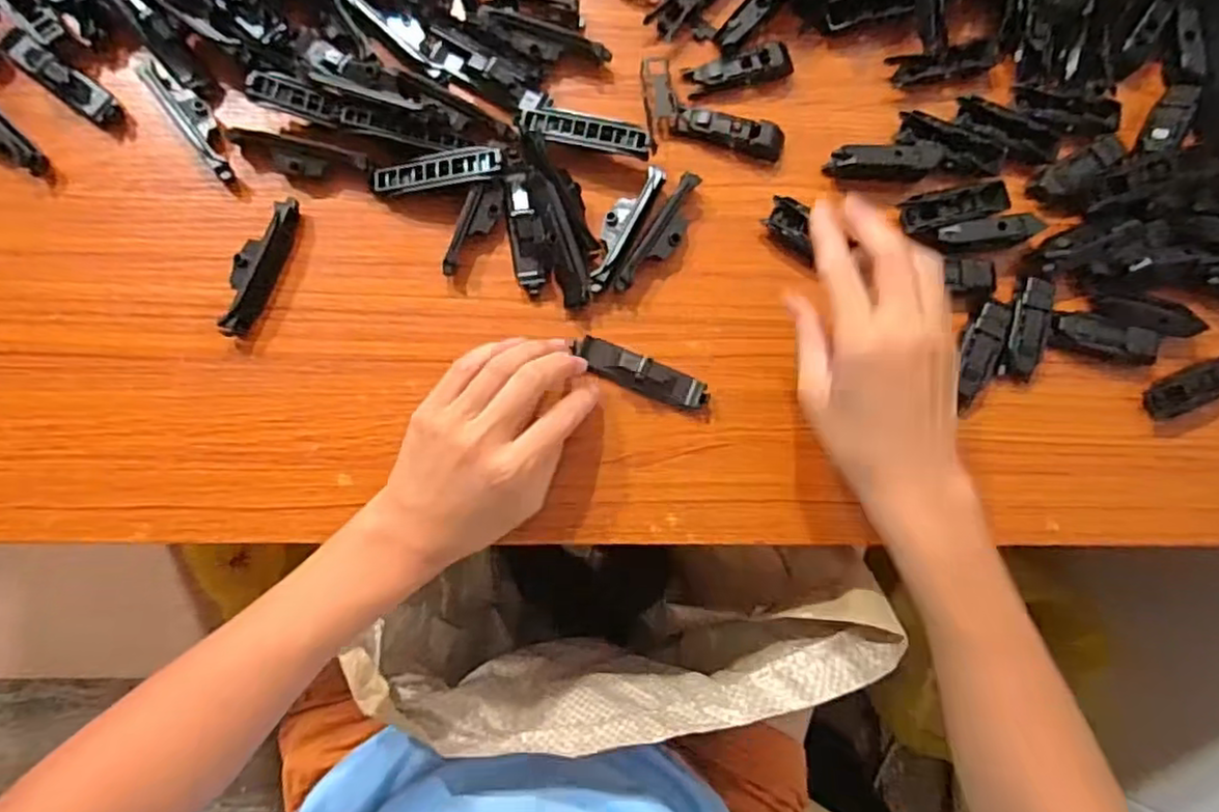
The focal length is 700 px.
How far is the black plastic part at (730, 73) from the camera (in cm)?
41.7
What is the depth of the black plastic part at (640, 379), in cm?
39.0
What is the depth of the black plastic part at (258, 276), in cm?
38.2
